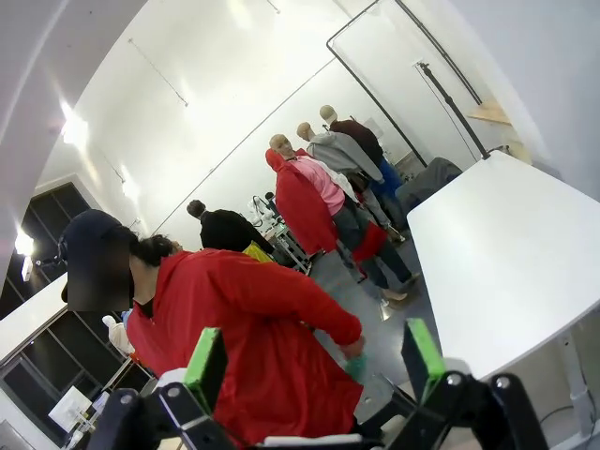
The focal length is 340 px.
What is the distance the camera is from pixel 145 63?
4516 millimetres

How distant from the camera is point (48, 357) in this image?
4.973 meters

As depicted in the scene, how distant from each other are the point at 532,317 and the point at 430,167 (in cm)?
190.4

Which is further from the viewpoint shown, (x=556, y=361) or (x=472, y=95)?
(x=472, y=95)

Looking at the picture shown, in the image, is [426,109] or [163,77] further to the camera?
[163,77]

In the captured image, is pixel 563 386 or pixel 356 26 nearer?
pixel 563 386

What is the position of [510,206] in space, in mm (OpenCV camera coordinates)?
(724, -96, 1004)

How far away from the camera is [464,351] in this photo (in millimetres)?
697

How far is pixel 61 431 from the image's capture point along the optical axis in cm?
428.6

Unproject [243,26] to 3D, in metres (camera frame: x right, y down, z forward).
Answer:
(-0.821, -2.970, 4.129)

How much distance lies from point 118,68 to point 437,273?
5.755m

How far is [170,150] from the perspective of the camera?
5.315 metres

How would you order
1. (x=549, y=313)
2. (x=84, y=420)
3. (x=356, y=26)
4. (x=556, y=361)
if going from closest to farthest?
(x=549, y=313) → (x=556, y=361) → (x=356, y=26) → (x=84, y=420)

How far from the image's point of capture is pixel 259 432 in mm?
760

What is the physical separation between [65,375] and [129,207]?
12.159ft

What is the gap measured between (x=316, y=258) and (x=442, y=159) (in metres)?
3.278

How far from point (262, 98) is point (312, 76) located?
82.4 cm

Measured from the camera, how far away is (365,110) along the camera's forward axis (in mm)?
4390

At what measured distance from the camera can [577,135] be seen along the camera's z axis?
92.0 centimetres

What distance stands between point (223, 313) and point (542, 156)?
1.366 meters

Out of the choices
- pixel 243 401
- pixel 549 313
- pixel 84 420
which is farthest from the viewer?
pixel 84 420

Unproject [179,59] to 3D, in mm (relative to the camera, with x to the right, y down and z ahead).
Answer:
(-1861, -2687, 4456)

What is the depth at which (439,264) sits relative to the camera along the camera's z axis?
1081 millimetres
